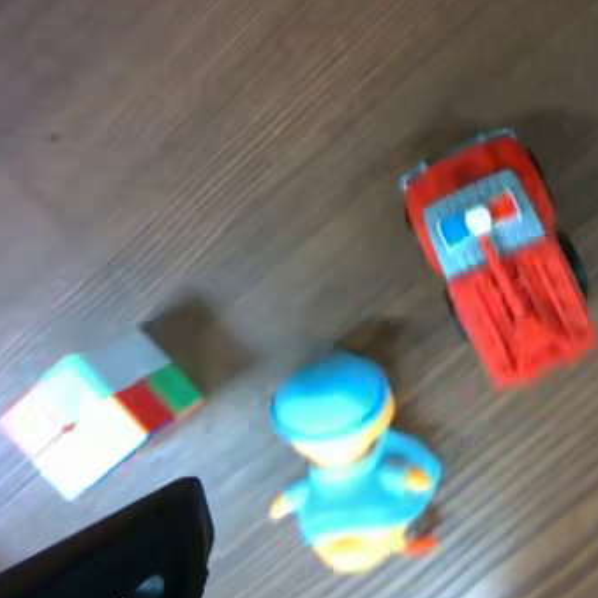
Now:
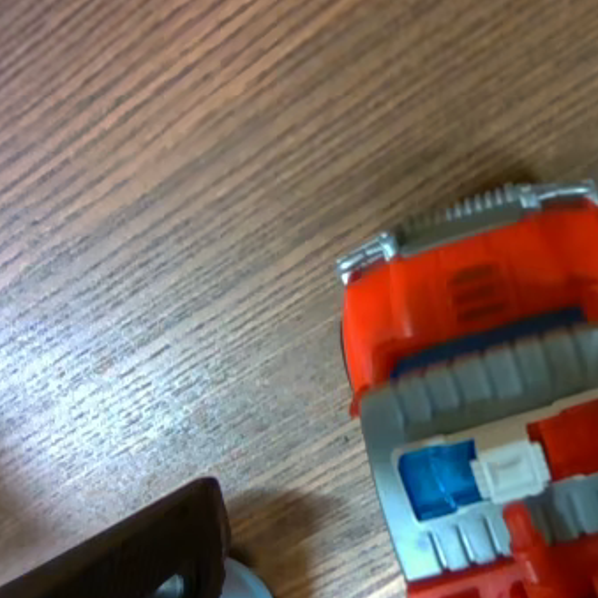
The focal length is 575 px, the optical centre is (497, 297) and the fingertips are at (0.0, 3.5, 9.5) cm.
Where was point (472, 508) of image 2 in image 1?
[467, 239]
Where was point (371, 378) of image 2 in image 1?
[423, 209]
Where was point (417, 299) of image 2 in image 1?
[437, 181]
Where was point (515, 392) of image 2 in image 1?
[477, 197]
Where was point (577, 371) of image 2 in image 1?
[498, 185]
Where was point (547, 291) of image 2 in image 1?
[487, 168]
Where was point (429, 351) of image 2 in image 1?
[444, 195]
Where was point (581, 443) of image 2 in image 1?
[502, 208]
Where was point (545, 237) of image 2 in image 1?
[486, 148]
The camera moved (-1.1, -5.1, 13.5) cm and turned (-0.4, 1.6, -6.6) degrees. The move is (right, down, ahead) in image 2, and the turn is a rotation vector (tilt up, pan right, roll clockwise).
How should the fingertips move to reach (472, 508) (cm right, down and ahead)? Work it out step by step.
Same point in image 1: (467, 239)
Lens distortion: small
With the camera's turn undone = (467, 239) rotated by (0.4, -1.6, 6.6) degrees = (458, 231)
Parallax in y = 231 − 508 = -277 px
Pixels from centre = 231 − 297 = -66 px
Depth = (focal length × move down − pixels from centre × move ahead) / parallax = (575 × (-5.1) − (-66) × 13.5) / (-277) = (-2932.5 − (-891)) / (-277) = -2041.5 / (-277) = 7.4 cm
Right of the camera = (x − centre x) × depth / focal length = (472 − 497) × 7.4 / 575 = -0.3 cm
Down from the camera = (y − centre y) × depth / focal length = (508 − 297) × 7.4 / 575 = 2.7 cm
Offset = (right, down, depth) − fingertips = (-0.3, 2.7, 7.4) − (0.0, 3.5, 9.5) = (-0.3, -0.8, -2.1) cm
Between the fingers? maybe
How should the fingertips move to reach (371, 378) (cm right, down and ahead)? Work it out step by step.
Same point in image 1: (423, 209)
Lens distortion: small
With the camera's turn undone = (423, 209) rotated by (0.4, -1.6, 6.6) degrees = (417, 196)
Parallax in y = 196 − 378 = -182 px
Pixels from centre = 196 − 297 = -101 px
Depth = (focal length × move down − pixels from centre × move ahead) / parallax = (575 × (-5.1) − (-101) × 13.5) / (-182) = (-2932.5 − (-1363.5)) / (-182) = -1569 / (-182) = 8.6 cm
Right of the camera = (x − centre x) × depth / focal length = (371 − 497) × 8.6 / 575 = -1.9 cm
Down from the camera = (y − centre y) × depth / focal length = (378 − 297) × 8.6 / 575 = 1.2 cm
Offset = (right, down, depth) − fingertips = (-1.9, 1.2, 8.6) − (0.0, 3.5, 9.5) = (-1.9, -2.3, -0.9) cm
Between the fingers? no
